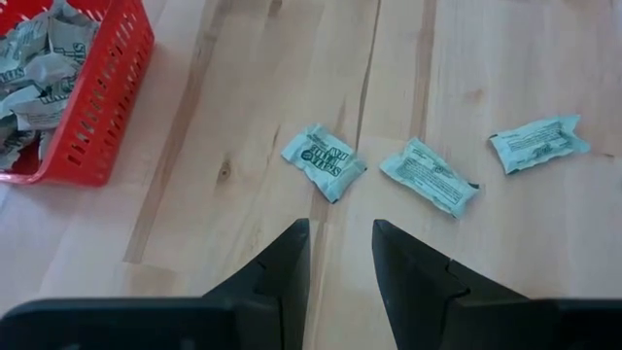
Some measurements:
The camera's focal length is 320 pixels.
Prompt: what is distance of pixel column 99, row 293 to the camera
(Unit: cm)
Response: About 18.7 centimeters from the camera.

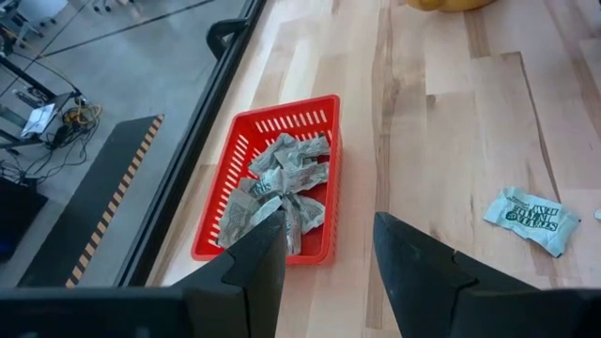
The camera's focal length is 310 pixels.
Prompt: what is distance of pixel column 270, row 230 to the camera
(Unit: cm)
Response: About 8.8 centimeters from the camera.

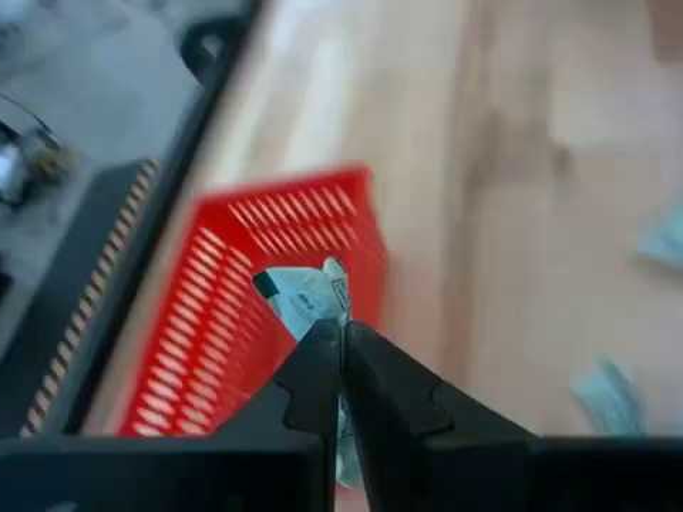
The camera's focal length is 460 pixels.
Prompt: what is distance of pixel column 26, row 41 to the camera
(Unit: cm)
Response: About 397.0 centimeters from the camera.

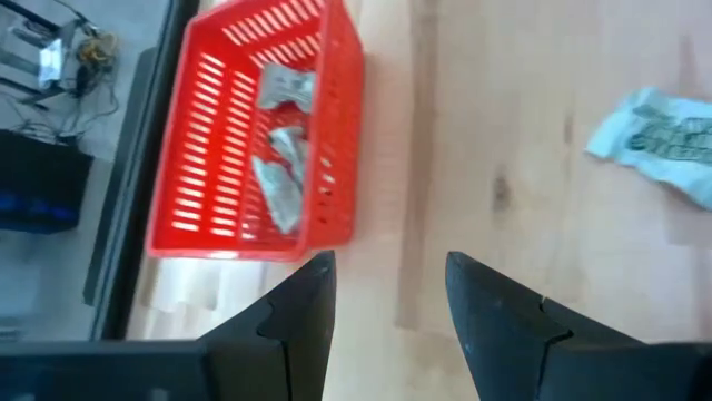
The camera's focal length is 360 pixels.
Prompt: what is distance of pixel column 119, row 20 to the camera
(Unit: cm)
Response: About 240.4 centimeters from the camera.

